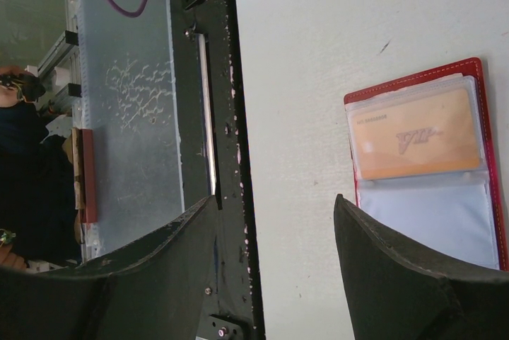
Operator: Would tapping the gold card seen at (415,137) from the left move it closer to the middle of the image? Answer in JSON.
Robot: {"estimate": "no"}
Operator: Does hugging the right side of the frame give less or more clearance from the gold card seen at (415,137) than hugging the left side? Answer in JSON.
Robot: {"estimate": "less"}
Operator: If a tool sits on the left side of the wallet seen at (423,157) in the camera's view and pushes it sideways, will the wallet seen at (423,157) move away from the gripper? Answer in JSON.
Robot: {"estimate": "yes"}
